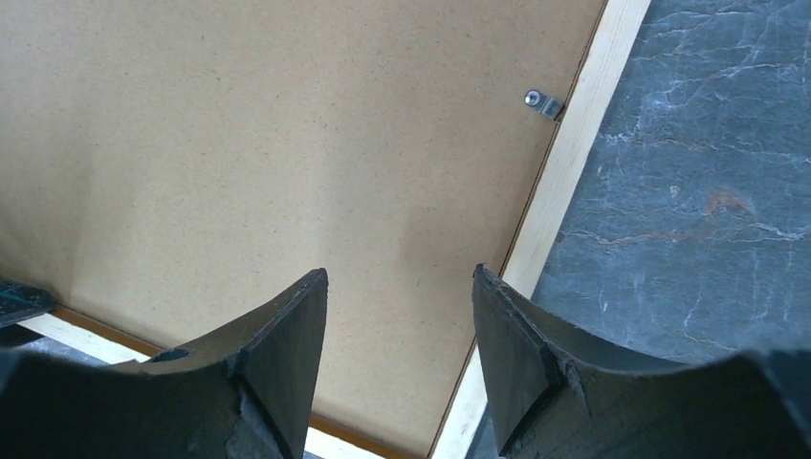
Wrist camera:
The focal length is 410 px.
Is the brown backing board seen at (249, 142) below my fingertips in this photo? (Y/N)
N.
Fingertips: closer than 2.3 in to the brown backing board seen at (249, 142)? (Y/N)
N.
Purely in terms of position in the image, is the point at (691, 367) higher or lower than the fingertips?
Lower.
